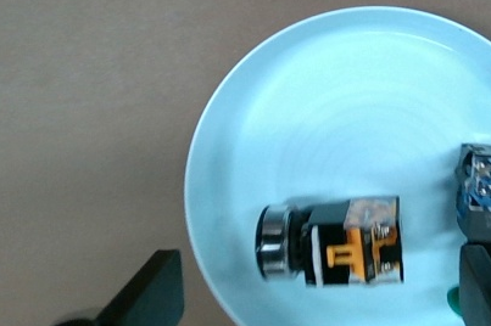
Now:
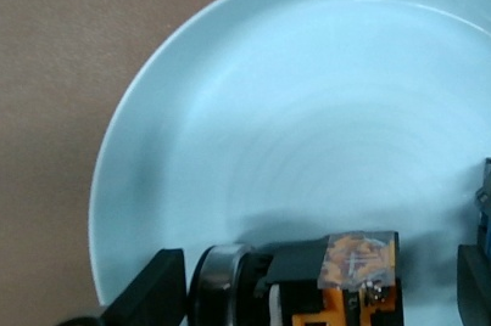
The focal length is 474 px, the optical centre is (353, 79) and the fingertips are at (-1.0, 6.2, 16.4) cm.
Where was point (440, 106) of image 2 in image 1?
[428, 106]
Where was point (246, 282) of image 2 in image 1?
[294, 228]
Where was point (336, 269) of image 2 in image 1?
[356, 218]
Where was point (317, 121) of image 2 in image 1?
[340, 117]
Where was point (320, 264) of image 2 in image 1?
[344, 214]
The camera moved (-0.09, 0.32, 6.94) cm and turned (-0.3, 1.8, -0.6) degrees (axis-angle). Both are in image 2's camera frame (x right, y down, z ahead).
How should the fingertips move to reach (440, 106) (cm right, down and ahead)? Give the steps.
In image 1: (428, 106)
Lens distortion: small
Without the rotation = (428, 106) rotated by (0.3, -1.8, 0.6) degrees = (413, 104)
Disparity in x = 413 - 440 = -27 px
Pixels from centre = 413 - 353 = 60 px
Depth = (focal length * move right - pixels from centre * move ahead) / disparity = (474 * (-0.09) - 60 * 6.94) / (-27) = (-42.66 - 416.4) / (-27) = -459.06 / (-27) = 17.0 cm
Right of the camera = (x - centre x) * depth / focal length = (440 - 353) * 17.0 / 474 = 3.1 cm
Down from the camera = (y - centre y) * depth / focal length = (106 - 79) * 17.0 / 474 = 1.0 cm
Offset = (right, down, depth) - fingertips = (3.1, 1.0, 17.0) - (-1.0, 6.2, 16.4) = (4.1, -5.2, 0.6) cm
Between the fingers? no
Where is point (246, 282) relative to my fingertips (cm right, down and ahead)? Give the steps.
In image 1: (294, 228)
Lens distortion: small
Without the rotation = (294, 228) rotated by (0.3, -1.8, 0.6) degrees = (277, 225)
Disparity in y = 225 - 282 = -57 px
Pixels from centre = 225 - 79 = 146 px
Depth = (focal length * move down - pixels from centre * move ahead) / disparity = (474 * 0.32 - 146 * 6.94) / (-57) = (151.68 - 1013.24) / (-57) = -861.56 / (-57) = 15.1 cm
Right of the camera = (x - centre x) * depth / focal length = (246 - 353) * 15.1 / 474 = -3.4 cm
Down from the camera = (y - centre y) * depth / focal length = (282 - 79) * 15.1 / 474 = 6.5 cm
Offset = (right, down, depth) - fingertips = (-3.4, 6.5, 15.1) - (-1.0, 6.2, 16.4) = (-2.4, 0.3, -1.3) cm
Between the fingers? maybe
